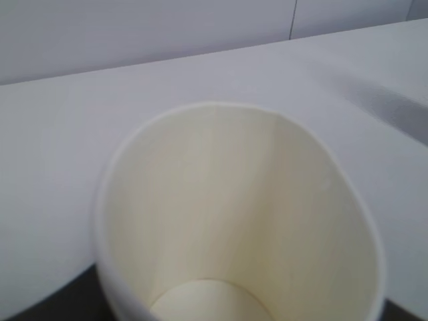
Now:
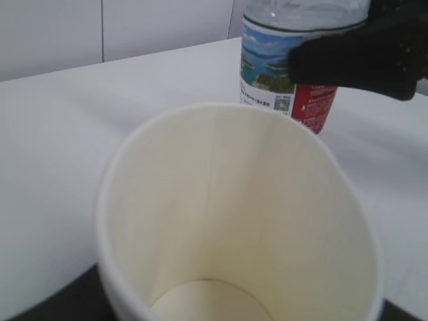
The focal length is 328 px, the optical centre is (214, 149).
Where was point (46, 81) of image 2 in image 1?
[234, 57]
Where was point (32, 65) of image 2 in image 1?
[222, 43]
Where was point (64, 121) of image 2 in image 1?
[255, 89]
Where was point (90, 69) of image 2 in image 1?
[269, 48]
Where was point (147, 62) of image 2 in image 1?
[320, 42]
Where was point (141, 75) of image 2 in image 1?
[316, 53]
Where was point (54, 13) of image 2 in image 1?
out of view
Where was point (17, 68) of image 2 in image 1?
[211, 45]
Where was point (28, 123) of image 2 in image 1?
[227, 89]
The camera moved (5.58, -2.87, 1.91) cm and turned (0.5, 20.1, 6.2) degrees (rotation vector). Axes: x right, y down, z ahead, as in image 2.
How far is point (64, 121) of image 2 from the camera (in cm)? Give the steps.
Match in image 1: (255, 89)
Lens distortion: small
With the camera's turn undone = (255, 89) rotated by (-0.5, -20.1, -6.2) degrees = (132, 93)
Shift in x = 132 − 64 = 68 px
Pixels from centre = 132 − 214 = -82 px
Depth = (focal length × move right − pixels from centre × move ahead) / shift = (328 × 5.58 − (-82) × 1.91) / 68 = (1830.24 − (-156.62)) / 68 = 1986.86 / 68 = 29.2 cm
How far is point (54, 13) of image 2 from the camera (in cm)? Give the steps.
Match in image 1: out of view, so can't triangulate
Depth ≈ 36.1 cm
